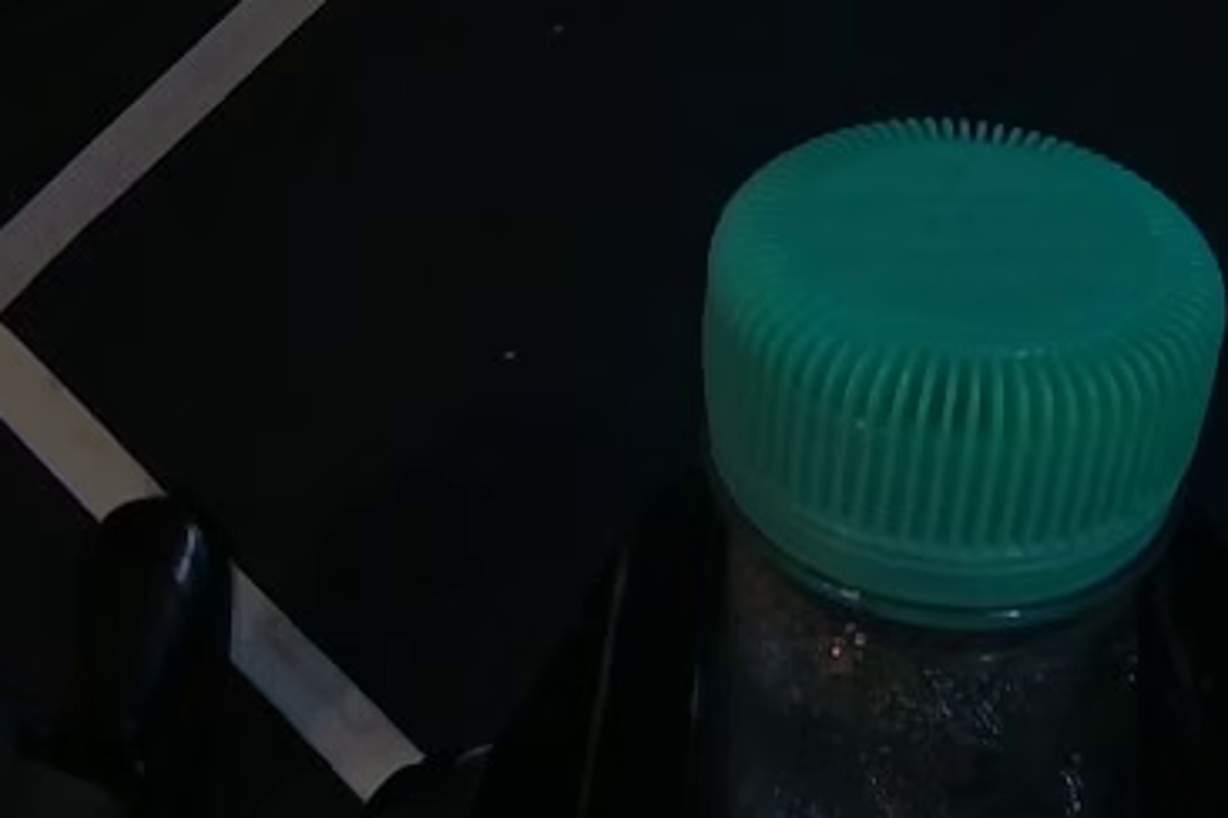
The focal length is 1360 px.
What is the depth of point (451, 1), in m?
0.671
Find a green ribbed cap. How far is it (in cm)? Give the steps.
Location: (964, 316)
Edges: (706, 325), (1203, 407)
Size in the image = sqrt((1203 - 706)^2 + (407 - 325)^2) = 504 px
Physical size: about 2.6 cm
Distance from the camera = focal length * physical size / size in the image = 1360 * 2.6 / 504 = 7.0 cm
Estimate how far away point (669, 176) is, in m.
0.652
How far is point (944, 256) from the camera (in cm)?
7.0
